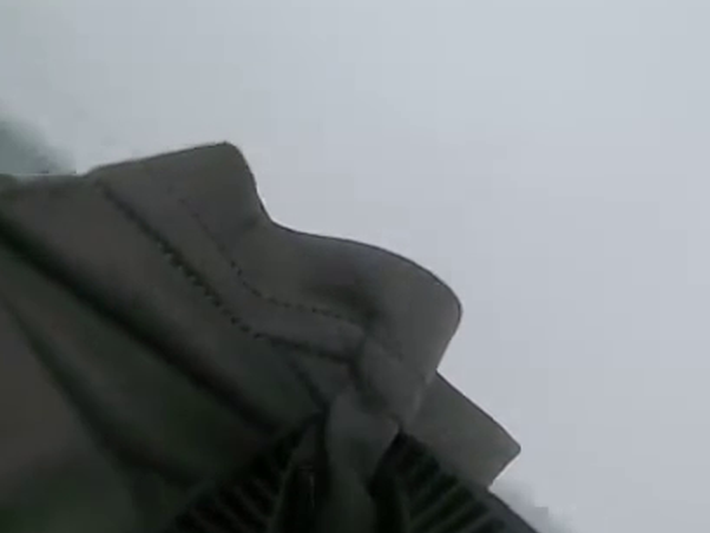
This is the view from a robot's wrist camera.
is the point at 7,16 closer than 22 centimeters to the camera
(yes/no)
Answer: No.
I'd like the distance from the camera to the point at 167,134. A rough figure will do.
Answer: 33 centimeters.
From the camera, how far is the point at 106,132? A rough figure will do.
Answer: 33 centimeters.
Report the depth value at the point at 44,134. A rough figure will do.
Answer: 32 centimeters.
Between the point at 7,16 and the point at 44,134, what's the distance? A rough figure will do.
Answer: 5 centimeters.
